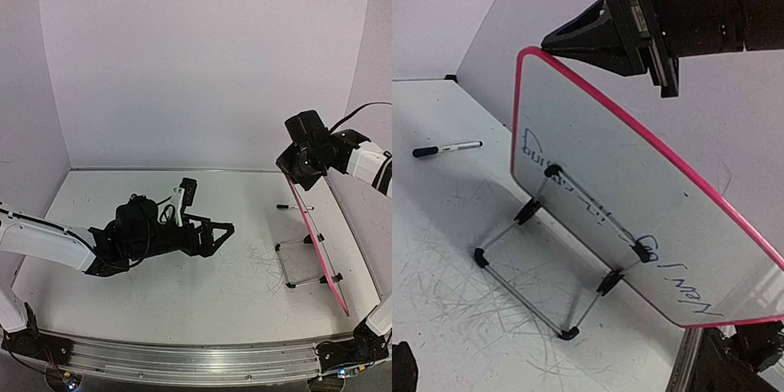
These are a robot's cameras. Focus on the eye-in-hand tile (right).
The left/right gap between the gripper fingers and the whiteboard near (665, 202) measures 10 centimetres to the right.
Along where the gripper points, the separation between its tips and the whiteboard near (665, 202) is 20 centimetres.
